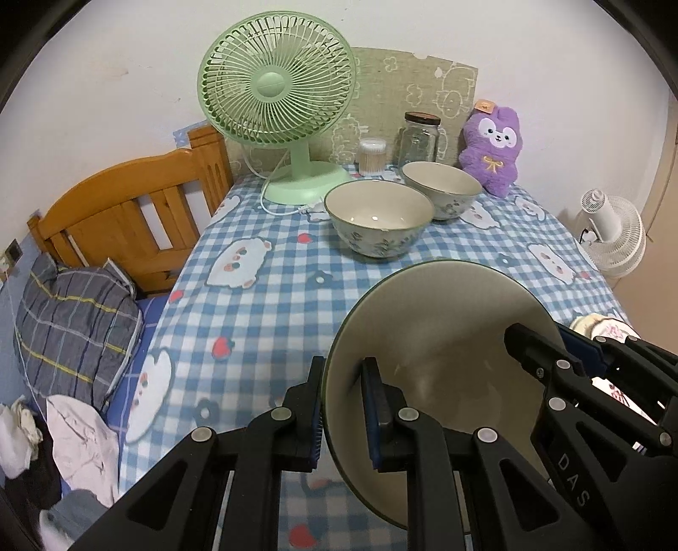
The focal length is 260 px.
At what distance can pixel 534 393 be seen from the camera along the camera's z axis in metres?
0.108

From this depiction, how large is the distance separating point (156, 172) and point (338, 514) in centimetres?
70.1

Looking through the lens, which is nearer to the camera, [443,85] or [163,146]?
[443,85]

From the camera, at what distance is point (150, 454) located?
0.501 feet

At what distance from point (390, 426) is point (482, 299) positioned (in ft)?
0.292

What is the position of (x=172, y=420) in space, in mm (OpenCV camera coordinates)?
(-153, 112, 179)

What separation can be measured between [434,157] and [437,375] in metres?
0.468

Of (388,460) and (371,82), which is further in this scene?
(371,82)

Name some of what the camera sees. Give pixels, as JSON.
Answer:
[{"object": "pillow", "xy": [71, 321]}]

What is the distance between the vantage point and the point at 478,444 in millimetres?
60

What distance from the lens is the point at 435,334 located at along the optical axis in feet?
0.454

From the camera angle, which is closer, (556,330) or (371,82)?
(556,330)

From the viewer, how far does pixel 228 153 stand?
1.596ft

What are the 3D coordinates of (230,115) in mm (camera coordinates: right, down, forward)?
(-151, -244, 265)

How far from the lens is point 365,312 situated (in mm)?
113

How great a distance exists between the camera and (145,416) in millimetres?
176

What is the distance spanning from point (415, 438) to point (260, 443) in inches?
1.77

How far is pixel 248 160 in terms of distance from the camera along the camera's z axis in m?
0.509
